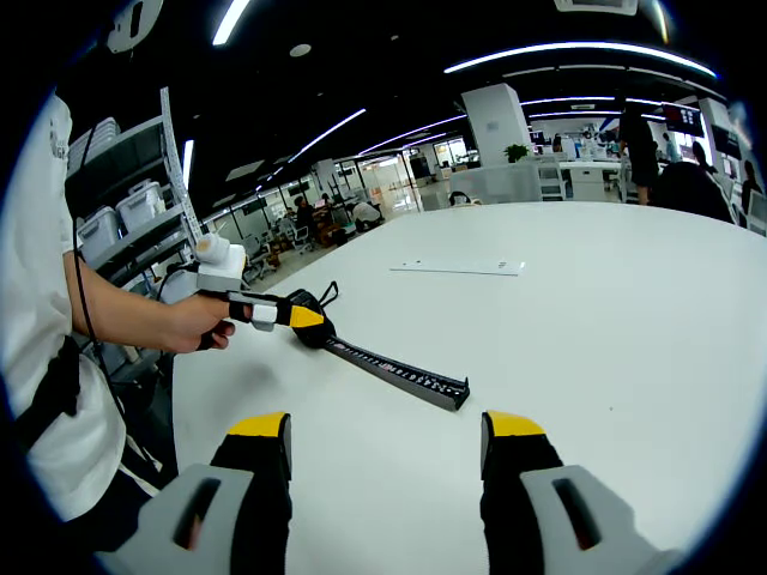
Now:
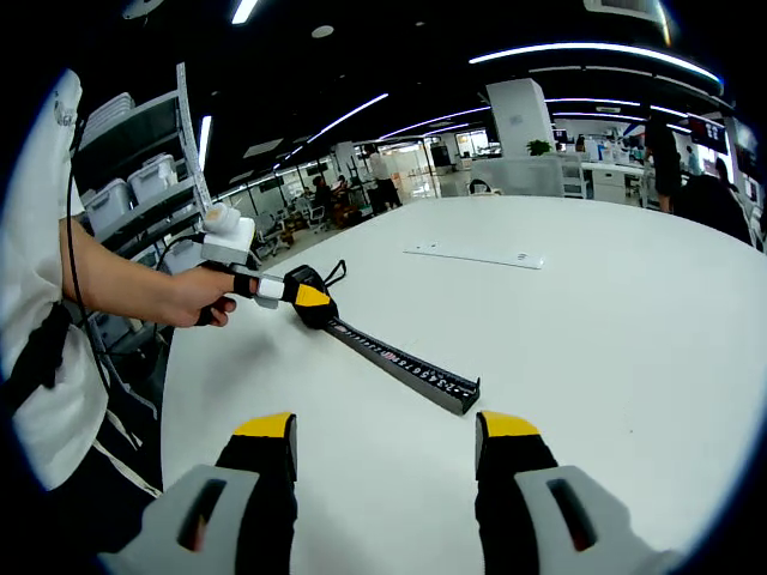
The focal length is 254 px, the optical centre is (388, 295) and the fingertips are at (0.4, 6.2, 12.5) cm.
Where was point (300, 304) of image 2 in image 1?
[295, 326]
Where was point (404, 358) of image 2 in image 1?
[400, 367]
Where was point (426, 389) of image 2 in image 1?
[422, 393]
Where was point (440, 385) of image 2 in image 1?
[434, 387]
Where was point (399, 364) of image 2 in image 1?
[396, 373]
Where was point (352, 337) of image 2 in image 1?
[351, 353]
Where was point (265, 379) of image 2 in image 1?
[269, 398]
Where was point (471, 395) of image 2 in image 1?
[461, 393]
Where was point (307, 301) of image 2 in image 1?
[301, 322]
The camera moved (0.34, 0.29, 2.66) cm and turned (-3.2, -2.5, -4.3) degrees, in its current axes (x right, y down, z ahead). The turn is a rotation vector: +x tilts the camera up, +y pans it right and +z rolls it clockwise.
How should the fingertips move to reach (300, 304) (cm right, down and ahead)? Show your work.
In image 1: (295, 326)
Lens distortion: too large to triangulate
Estimated depth ≈ 32.3 cm
Right of the camera ≈ -11.7 cm
Down from the camera ≈ 1.2 cm
From the fingertips = (right, down, depth) - fingertips = (-11.7, 1.2, 32.3) - (0.4, 6.2, 12.5) = (-12.1, -5.0, 19.8) cm
Between the fingers? no
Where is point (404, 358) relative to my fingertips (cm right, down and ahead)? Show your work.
In image 1: (400, 367)
Lens distortion: small
With the camera's turn undone = (400, 367) rotated by (3.2, 2.5, 4.3) degrees = (406, 353)
Parallax in y = 353 - 358 = -5 px, too small to triangulate
Estimated depth ≈ 24.7 cm
Right of the camera ≈ 1.6 cm
Down from the camera ≈ 6.3 cm
From the fingertips = (right, down, depth) - fingertips = (1.6, 6.3, 24.7) - (0.4, 6.2, 12.5) = (1.2, 0.1, 12.2) cm
Between the fingers? no
